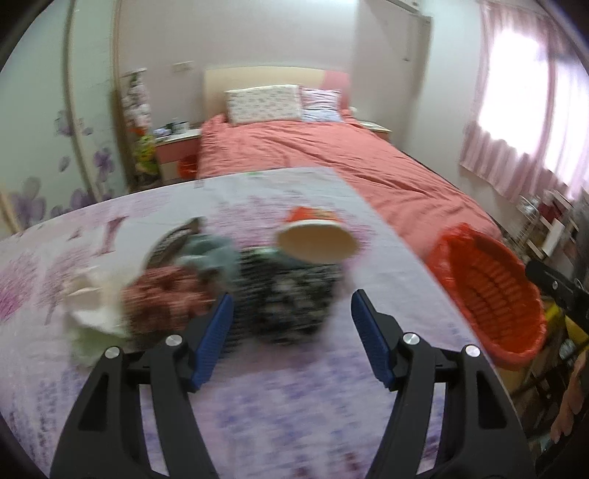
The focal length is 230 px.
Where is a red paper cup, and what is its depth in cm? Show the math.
Position in the image: (316, 235)
Endpoints: (278, 228), (360, 244)
Span in the image = √((360 - 278)² + (244 - 228)²) = 84 px
Physical span ≈ 8.6 cm
Depth = focal length · physical span / span in the image = 230 · 8.6 / 84 = 23.5 cm
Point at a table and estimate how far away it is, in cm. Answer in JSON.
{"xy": [295, 413], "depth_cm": 13.6}
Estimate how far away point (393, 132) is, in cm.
253.1
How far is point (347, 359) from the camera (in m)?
0.17
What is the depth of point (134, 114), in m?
1.32
